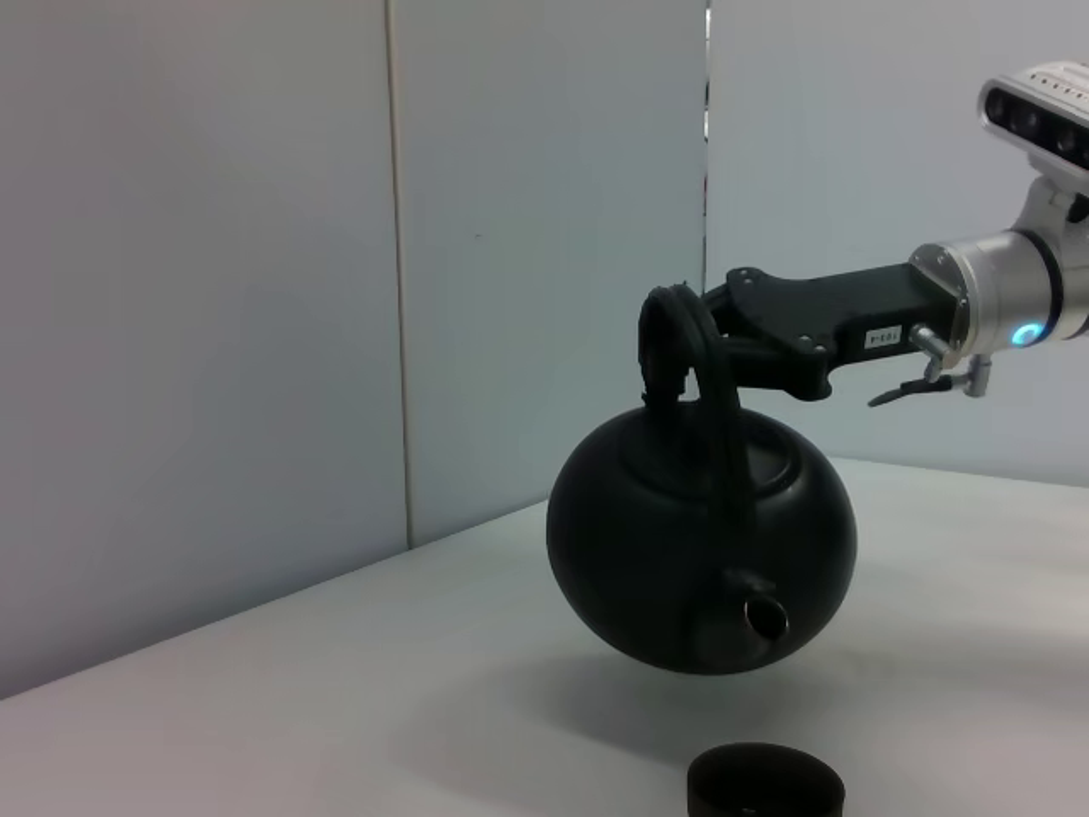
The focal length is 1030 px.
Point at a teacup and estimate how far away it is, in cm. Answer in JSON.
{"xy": [764, 783], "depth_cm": 37.6}
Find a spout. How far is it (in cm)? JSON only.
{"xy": [754, 610], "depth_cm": 36.3}
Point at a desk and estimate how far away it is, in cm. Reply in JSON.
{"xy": [341, 681], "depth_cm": 50.4}
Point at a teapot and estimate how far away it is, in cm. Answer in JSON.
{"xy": [701, 545], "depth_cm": 37.6}
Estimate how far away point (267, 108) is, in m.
0.584
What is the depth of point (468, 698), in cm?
48.1
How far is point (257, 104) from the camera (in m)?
0.578
